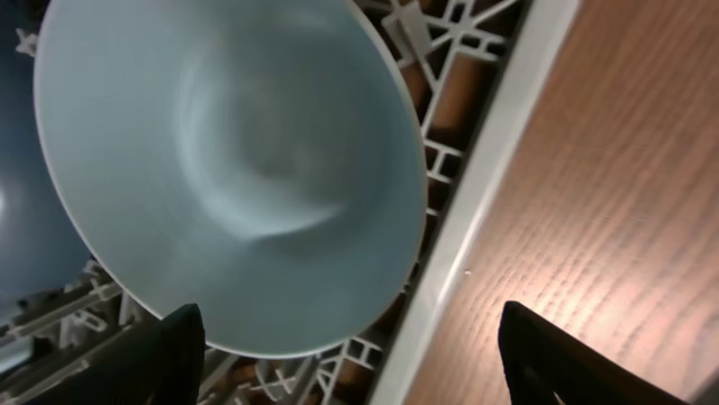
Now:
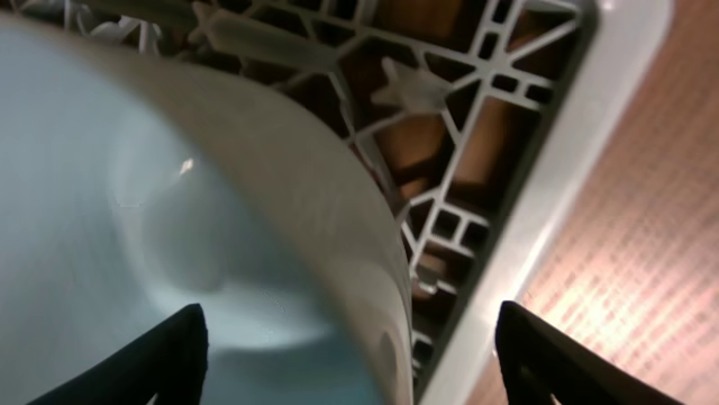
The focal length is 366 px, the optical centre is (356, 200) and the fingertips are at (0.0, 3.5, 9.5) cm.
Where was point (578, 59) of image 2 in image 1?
[522, 20]
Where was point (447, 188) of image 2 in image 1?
[428, 127]
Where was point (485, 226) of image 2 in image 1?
[458, 156]
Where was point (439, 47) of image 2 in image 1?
[421, 13]
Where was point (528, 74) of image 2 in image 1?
[488, 33]
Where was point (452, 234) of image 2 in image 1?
[432, 165]
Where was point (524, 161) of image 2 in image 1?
[486, 103]
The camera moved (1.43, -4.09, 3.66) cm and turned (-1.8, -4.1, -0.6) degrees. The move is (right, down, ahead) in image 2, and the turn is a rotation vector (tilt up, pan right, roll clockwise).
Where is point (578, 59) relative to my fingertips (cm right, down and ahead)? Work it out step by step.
In image 1: (522, 20)
Lens distortion: small
Without the rotation = (522, 20) rotated by (1.8, 4.1, 0.6) degrees = (560, 0)
Shift in y = 0 - 59 = -59 px
Pixels from centre = 0 - 200 = -200 px
Depth = (focal length * move down - pixels from centre * move ahead) / shift = (366 * (-4.09) - (-200) * 3.66) / (-59) = (-1496.94 - (-732)) / (-59) = -764.94 / (-59) = 13.0 cm
Right of the camera = (x - centre x) * depth / focal length = (578 - 356) * 13.0 / 366 = 7.9 cm
Down from the camera = (y - centre y) * depth / focal length = (59 - 200) * 13.0 / 366 = -5.0 cm
From the fingertips = (right, down, depth) - fingertips = (7.9, -5.0, 13.0) - (0.0, 3.5, 9.5) = (7.9, -8.5, 3.5) cm
Between the fingers? no
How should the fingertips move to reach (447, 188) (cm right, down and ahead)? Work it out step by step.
In image 1: (428, 127)
Lens distortion: small
Without the rotation = (428, 127) rotated by (1.8, 4.1, 0.6) degrees = (457, 115)
Shift in y = 115 - 188 = -73 px
Pixels from centre = 115 - 200 = -85 px
Depth = (focal length * move down - pixels from centre * move ahead) / shift = (366 * (-4.09) - (-85) * 3.66) / (-73) = (-1496.94 - (-311.1)) / (-73) = -1185.84 / (-73) = 16.2 cm
Right of the camera = (x - centre x) * depth / focal length = (447 - 356) * 16.2 / 366 = 4.0 cm
Down from the camera = (y - centre y) * depth / focal length = (188 - 200) * 16.2 / 366 = -0.5 cm
From the fingertips = (right, down, depth) - fingertips = (4.0, -0.5, 16.2) - (0.0, 3.5, 9.5) = (4.0, -4.0, 6.7) cm
Between the fingers? no
